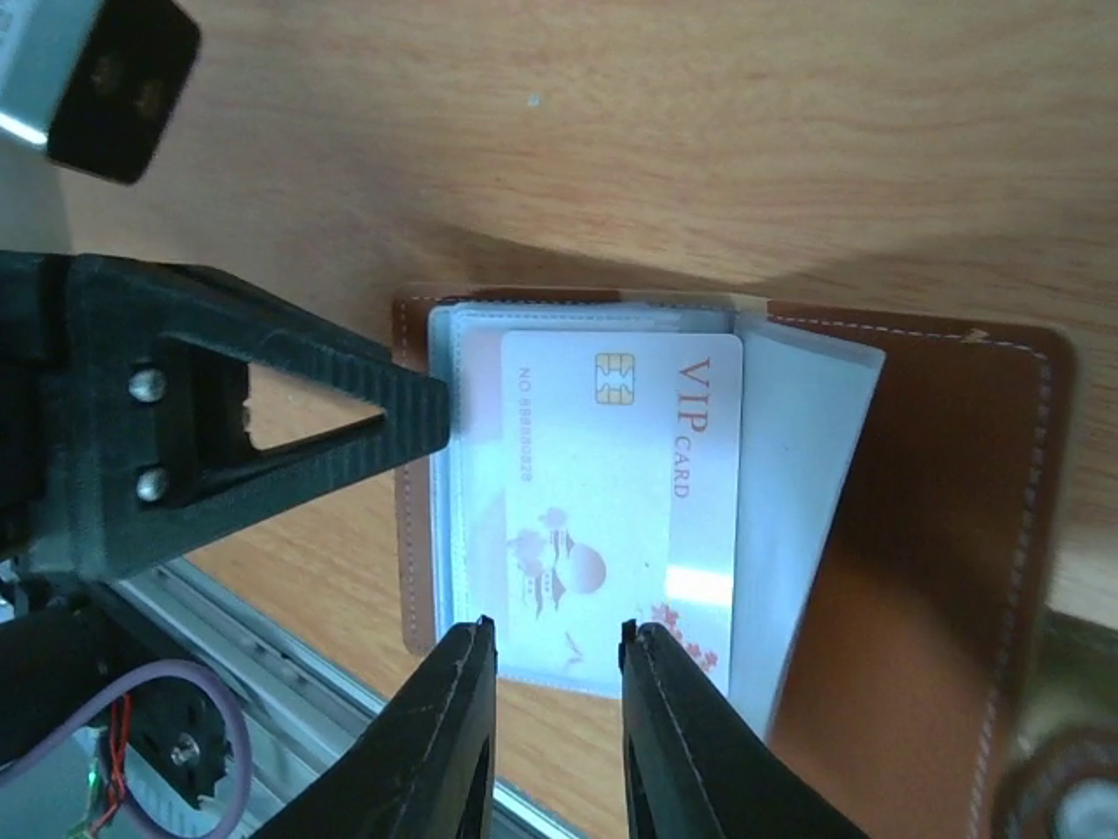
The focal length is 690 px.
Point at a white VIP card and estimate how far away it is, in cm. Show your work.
Location: (619, 420)
Edge pixels: (505, 509), (736, 514)
Apparent span = sqrt((736 - 505)**2 + (514 - 509)**2) = 231 px
Physical span ~ 5.5 cm
Depth = focal length * physical span / apparent span = 690 * 5.5 / 231 = 16.4 cm
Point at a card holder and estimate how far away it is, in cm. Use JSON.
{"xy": [898, 712], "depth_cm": 14.8}
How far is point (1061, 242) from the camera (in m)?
0.12
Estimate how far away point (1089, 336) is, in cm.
11.9
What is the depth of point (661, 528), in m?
0.15
